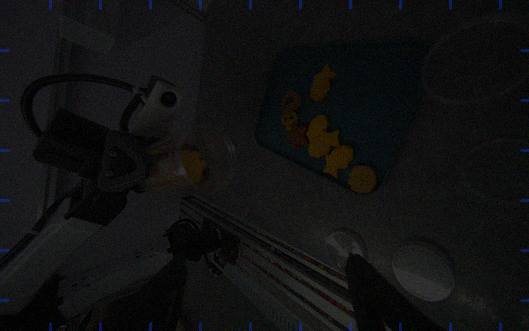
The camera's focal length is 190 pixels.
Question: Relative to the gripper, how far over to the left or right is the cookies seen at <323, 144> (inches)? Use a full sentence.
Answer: The TCP must translate sideways to align with the cookies seen at <323, 144>, by 3.9 inches to the right.

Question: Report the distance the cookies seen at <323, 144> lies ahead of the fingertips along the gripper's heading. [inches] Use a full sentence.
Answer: The fingertips would draw level with the cookies seen at <323, 144> after a forward move of 9.8 inches.

